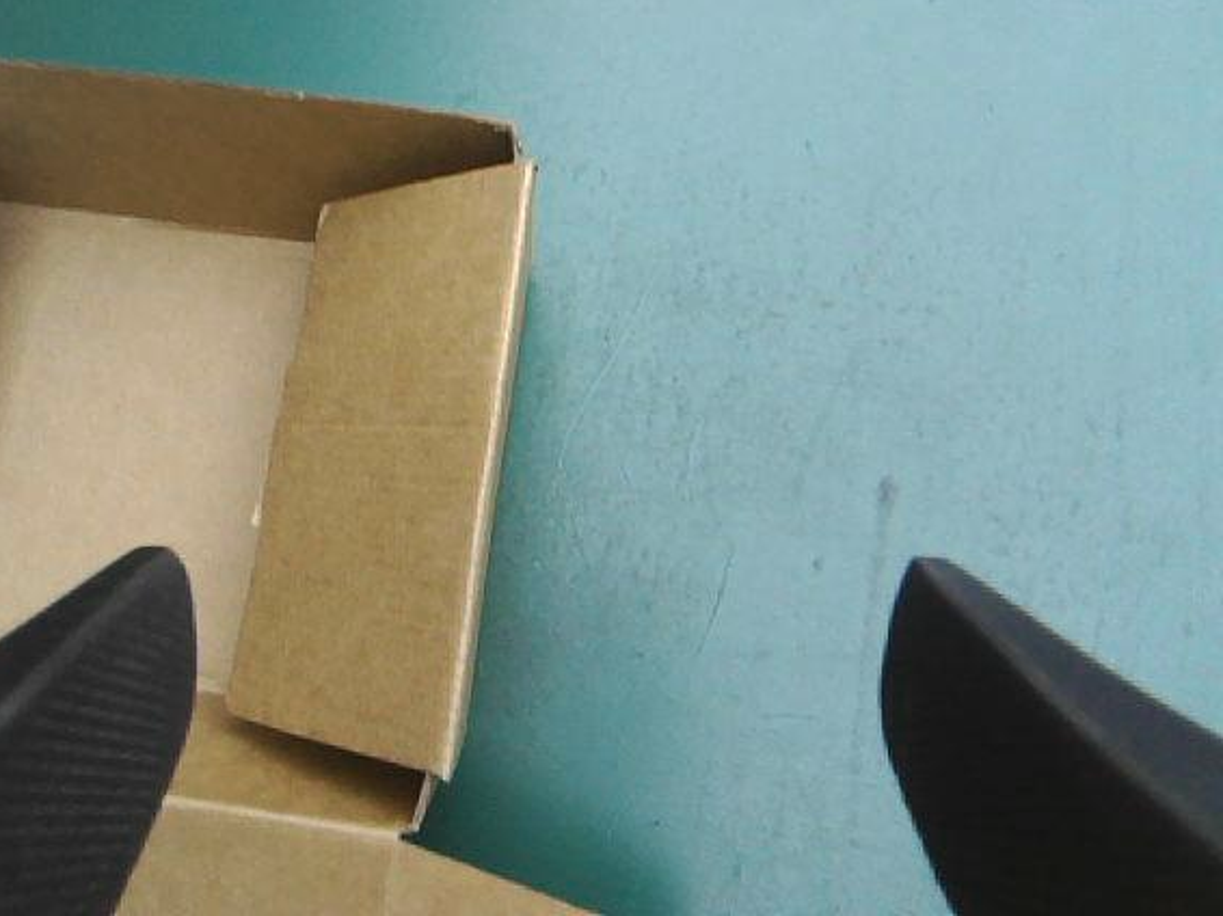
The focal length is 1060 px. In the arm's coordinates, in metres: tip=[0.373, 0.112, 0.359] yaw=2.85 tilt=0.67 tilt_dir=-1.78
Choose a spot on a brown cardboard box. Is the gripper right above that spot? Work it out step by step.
Brown cardboard box: at (232, 305)
Where the gripper would land: (578, 669)
Error right in the image ≈ -0.139 m
Error up in the image ≈ 0.138 m
Image right, in the arm's axes = (cos(yaw), sin(yaw)) = (cos(2.85), sin(2.85)) = (-0.958, 0.287)
Image up, in the arm's axes = (-sin(yaw), cos(yaw)) = (-0.287, -0.958)
Move = error right * image right + error up * image up = -0.139 * (-0.958, 0.287) + 0.138 * (-0.287, -0.958) = (0.094, -0.172) m
Goal = tip + move = (0.373, 0.112) + (0.094, -0.172) = (0.467, -0.060) m
Length of the move = sqrt(0.094^2 + (-0.172)^2) = 0.196 m
Lined up (within 0.02 m)? 0.196 >= 0.02, so no
